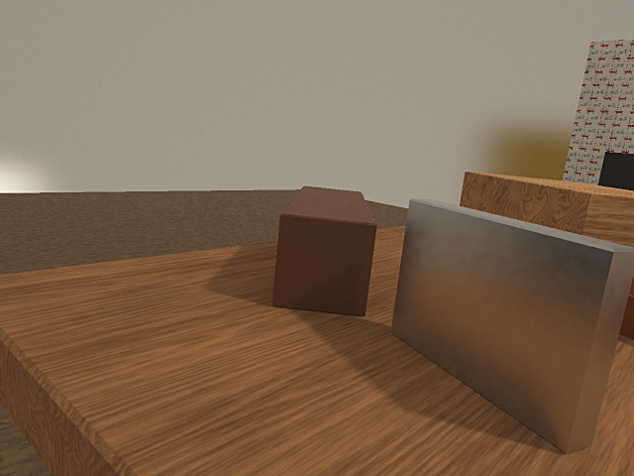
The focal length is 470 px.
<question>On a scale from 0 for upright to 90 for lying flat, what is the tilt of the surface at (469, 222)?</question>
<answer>~0°.</answer>
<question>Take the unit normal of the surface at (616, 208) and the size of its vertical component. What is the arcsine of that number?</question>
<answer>~0°.</answer>
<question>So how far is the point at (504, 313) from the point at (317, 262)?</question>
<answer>~9.0 cm.</answer>
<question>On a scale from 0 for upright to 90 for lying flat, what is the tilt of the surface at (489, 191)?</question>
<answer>~0°.</answer>
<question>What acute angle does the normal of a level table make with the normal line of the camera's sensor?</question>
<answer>~78°.</answer>
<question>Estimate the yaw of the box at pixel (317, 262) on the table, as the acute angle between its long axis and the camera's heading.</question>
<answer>~1°.</answer>
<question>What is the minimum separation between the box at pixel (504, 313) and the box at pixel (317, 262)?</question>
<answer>~1.9 cm.</answer>
